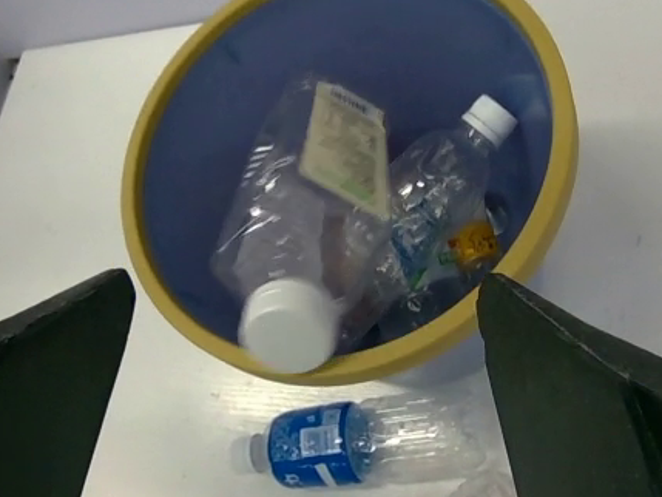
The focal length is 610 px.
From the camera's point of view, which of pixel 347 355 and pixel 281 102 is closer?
pixel 347 355

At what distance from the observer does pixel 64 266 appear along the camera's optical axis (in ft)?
2.325

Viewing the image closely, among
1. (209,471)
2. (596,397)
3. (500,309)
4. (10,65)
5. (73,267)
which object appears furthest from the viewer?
(10,65)

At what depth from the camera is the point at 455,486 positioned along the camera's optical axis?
0.493 meters

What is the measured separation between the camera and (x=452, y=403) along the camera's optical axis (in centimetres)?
51.3

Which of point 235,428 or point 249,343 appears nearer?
point 249,343

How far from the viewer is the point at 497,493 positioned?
0.443 meters

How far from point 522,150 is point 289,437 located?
28.5 centimetres

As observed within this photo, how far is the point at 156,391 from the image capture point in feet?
2.008

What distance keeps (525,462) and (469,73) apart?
1.013 ft

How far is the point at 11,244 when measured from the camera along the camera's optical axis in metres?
0.752

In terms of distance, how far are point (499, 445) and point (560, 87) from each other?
1.048ft

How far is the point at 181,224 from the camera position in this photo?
373mm

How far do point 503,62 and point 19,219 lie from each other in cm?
65.4

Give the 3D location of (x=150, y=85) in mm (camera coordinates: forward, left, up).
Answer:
(762, 232, 209)

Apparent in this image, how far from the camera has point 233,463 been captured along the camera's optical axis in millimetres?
562

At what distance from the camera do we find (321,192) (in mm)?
324

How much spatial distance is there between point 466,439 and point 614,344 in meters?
0.430

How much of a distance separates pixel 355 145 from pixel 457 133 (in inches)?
2.72

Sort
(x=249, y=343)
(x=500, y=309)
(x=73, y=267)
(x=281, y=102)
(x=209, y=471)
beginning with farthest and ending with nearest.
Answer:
(x=73, y=267) → (x=209, y=471) → (x=281, y=102) → (x=249, y=343) → (x=500, y=309)

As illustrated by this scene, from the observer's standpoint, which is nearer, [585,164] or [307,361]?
[307,361]

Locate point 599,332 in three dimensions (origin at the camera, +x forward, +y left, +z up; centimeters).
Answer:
(10.4, -4.6, -1.4)

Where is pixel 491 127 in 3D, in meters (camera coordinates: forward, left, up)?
(0.373, -0.100, 0.075)
